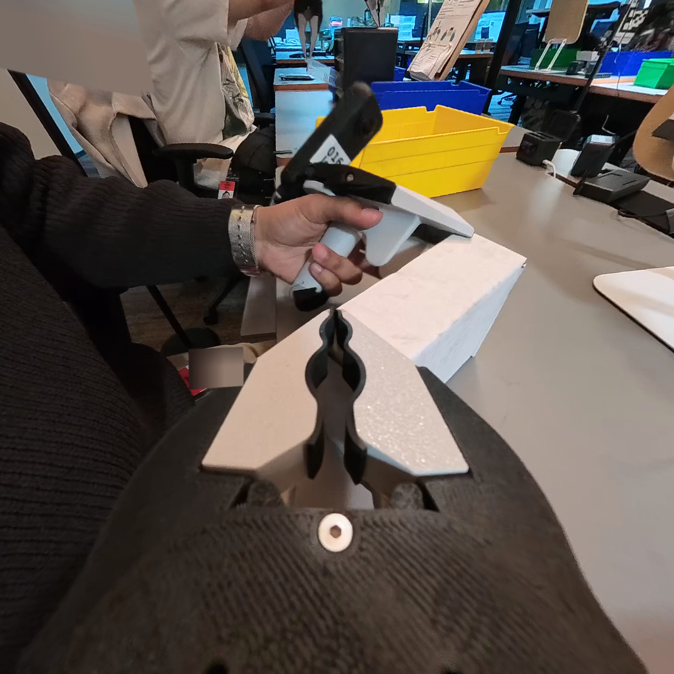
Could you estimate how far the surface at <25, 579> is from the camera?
5.6 in.

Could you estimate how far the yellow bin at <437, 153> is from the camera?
18.1 in.

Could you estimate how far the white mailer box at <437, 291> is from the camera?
6.4 in.

